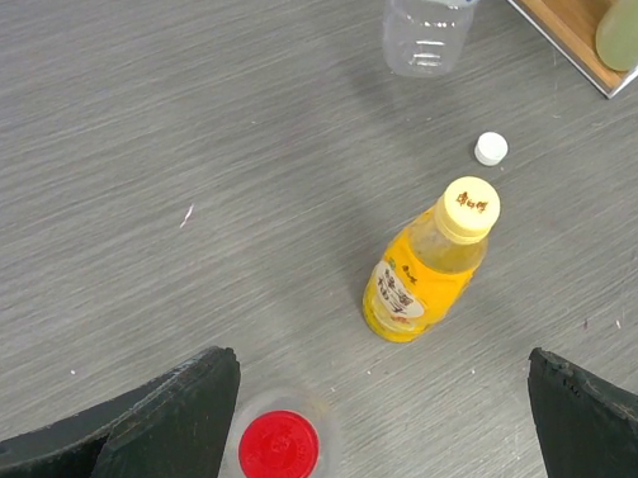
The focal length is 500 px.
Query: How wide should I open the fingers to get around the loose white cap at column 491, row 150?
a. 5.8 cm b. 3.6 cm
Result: b
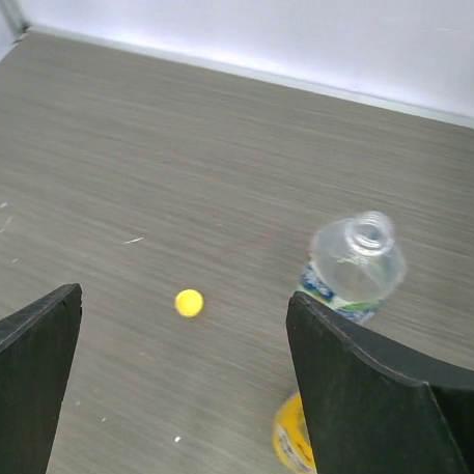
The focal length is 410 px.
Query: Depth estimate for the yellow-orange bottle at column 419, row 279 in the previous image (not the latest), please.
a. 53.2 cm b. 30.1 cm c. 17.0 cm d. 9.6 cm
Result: b
